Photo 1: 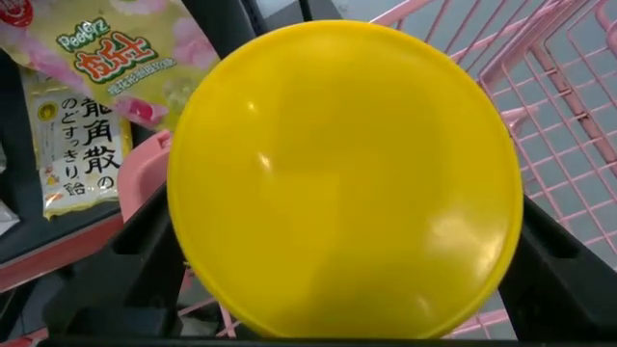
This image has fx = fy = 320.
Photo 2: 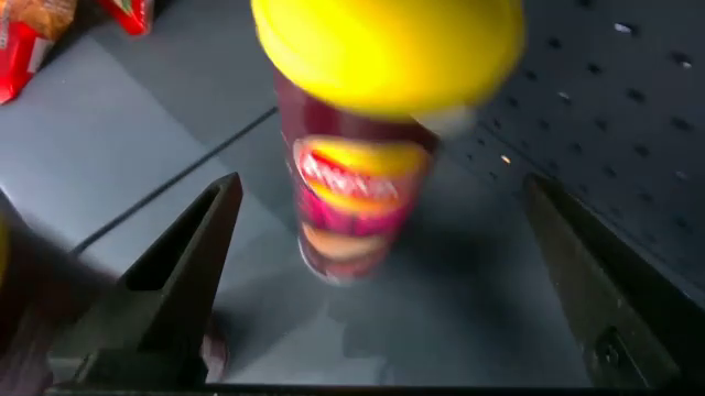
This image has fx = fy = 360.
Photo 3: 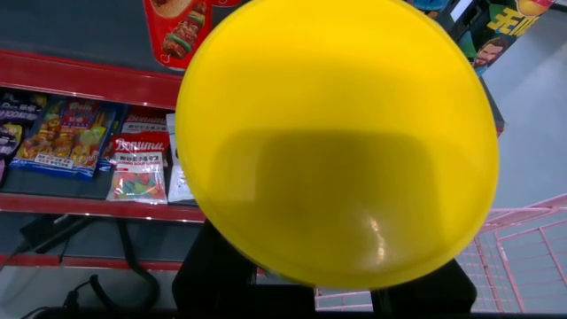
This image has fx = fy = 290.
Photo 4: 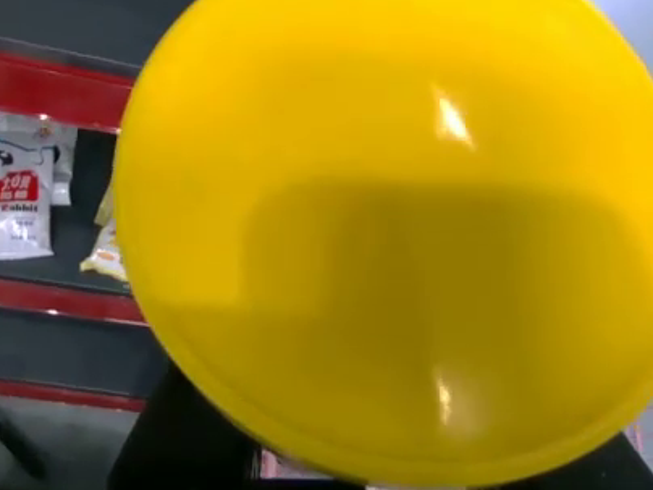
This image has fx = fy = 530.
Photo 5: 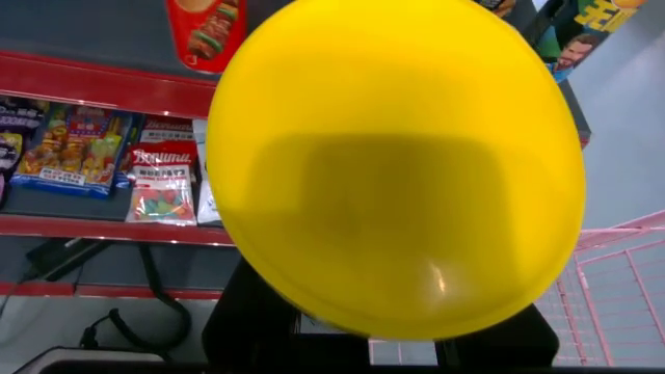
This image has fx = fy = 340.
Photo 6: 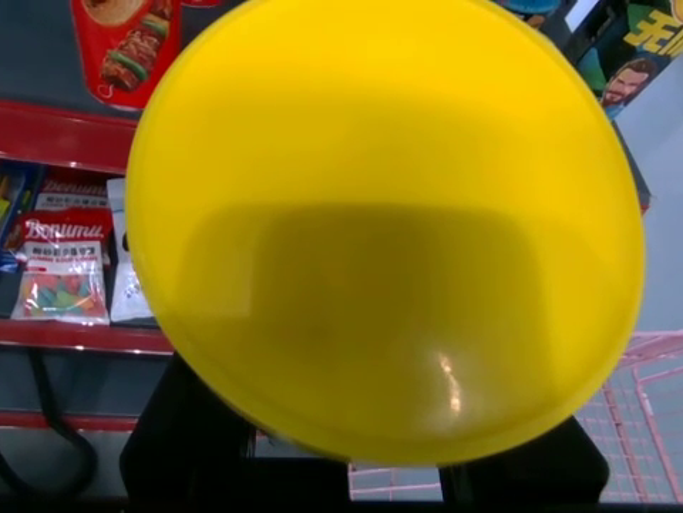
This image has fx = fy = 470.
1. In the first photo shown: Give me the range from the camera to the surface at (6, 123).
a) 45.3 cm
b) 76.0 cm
a) 45.3 cm
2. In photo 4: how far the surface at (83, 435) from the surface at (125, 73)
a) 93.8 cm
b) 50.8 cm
a) 93.8 cm
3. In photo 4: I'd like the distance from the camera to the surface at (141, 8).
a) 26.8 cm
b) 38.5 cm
b) 38.5 cm
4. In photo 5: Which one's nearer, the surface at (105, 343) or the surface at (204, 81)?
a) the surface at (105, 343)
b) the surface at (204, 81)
b) the surface at (204, 81)
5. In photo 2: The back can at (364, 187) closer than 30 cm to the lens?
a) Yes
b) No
a) Yes
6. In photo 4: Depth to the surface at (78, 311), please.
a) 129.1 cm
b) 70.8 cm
b) 70.8 cm
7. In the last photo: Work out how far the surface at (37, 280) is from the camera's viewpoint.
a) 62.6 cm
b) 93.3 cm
a) 62.6 cm
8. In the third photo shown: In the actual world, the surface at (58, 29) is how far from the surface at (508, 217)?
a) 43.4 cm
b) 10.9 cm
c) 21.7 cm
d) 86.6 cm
d) 86.6 cm
